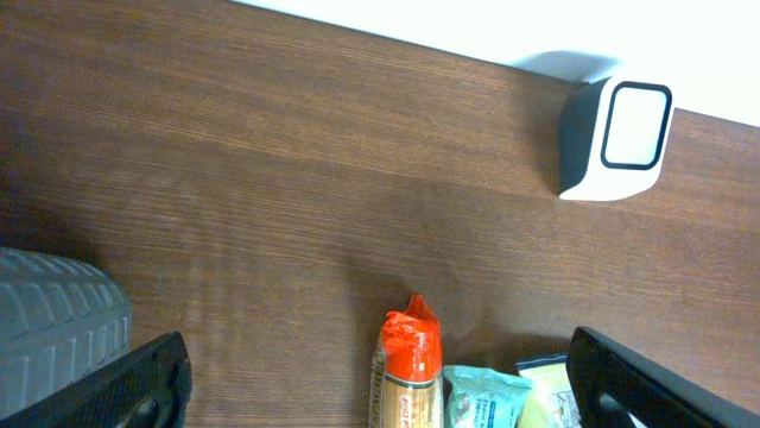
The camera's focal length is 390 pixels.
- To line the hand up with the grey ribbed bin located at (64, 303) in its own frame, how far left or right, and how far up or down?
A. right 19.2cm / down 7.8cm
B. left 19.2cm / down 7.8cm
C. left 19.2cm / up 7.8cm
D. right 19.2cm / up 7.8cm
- B.
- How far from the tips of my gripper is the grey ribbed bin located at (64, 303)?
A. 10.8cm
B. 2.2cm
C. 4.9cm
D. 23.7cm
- D.
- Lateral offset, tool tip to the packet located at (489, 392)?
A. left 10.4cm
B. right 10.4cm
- B.
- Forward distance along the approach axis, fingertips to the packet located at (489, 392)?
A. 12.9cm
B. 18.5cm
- B.
